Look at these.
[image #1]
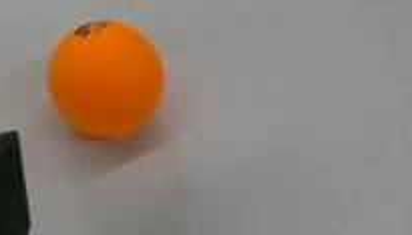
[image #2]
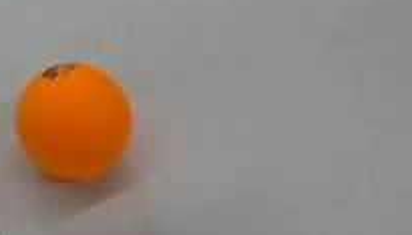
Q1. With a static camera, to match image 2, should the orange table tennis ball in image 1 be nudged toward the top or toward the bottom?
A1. toward the bottom

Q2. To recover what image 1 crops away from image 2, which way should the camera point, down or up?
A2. up

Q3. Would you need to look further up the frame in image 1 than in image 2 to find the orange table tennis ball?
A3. yes

